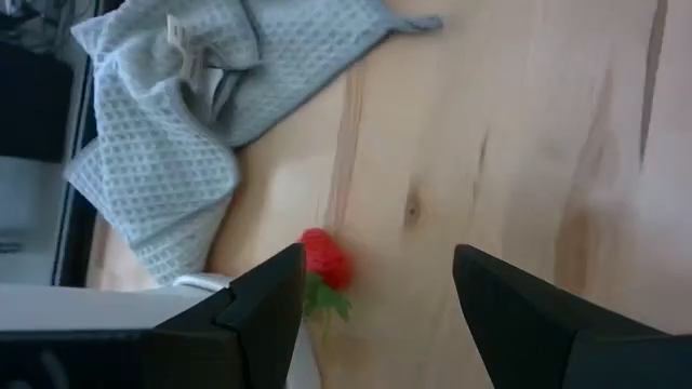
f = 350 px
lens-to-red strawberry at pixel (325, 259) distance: 0.18 m
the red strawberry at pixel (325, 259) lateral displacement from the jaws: 0.02 m to the left
